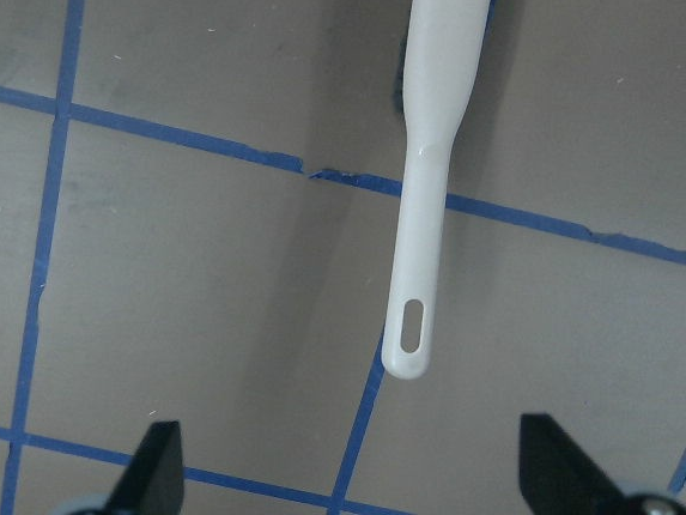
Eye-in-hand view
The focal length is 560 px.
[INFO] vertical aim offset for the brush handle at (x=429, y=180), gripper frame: up 7 cm
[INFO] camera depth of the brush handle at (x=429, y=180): 28 cm
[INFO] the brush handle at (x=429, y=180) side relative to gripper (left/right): right
